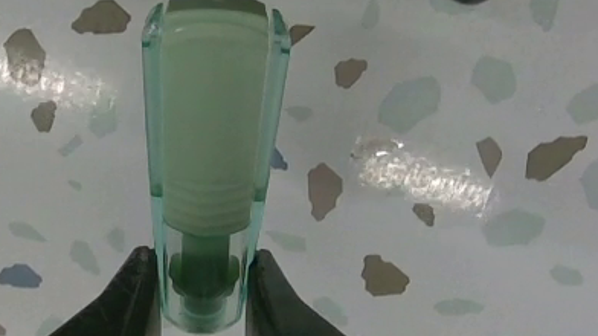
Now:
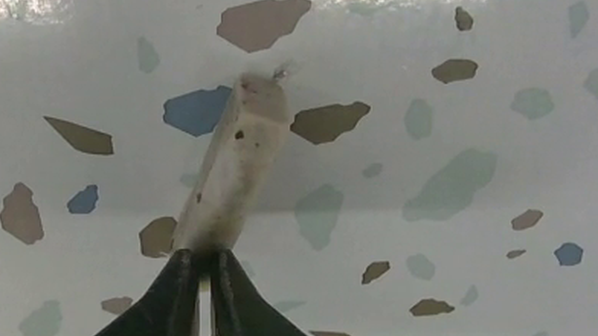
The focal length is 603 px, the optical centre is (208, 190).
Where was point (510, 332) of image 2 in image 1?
out of view
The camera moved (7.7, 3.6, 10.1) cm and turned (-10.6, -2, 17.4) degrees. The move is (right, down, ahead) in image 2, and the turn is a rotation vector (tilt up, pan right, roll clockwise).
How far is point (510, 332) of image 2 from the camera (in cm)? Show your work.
In image 1: out of view, so can't triangulate
Estimated depth ≈ 19.3 cm
